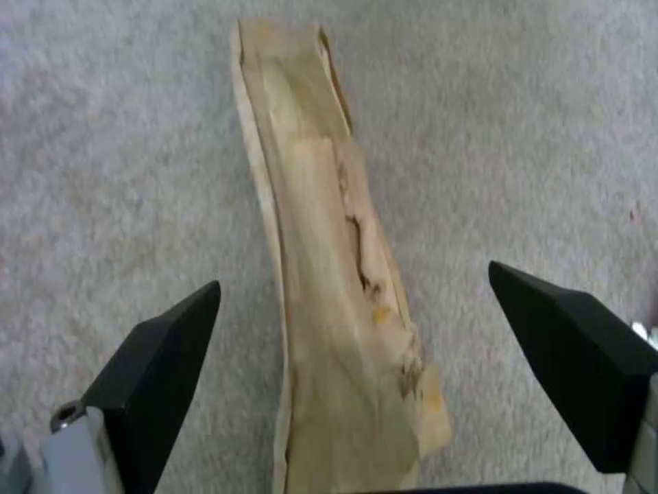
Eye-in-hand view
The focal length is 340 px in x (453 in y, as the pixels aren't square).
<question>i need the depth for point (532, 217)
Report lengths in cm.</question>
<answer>around 22.5 cm</answer>
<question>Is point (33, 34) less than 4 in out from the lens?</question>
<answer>nope</answer>
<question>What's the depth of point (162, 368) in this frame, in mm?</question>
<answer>around 87 mm</answer>
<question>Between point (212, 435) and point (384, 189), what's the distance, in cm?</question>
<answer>around 13.3 cm</answer>
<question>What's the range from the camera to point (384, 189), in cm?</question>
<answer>around 20.1 cm</answer>
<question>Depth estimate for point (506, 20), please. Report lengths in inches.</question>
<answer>around 10.4 in</answer>
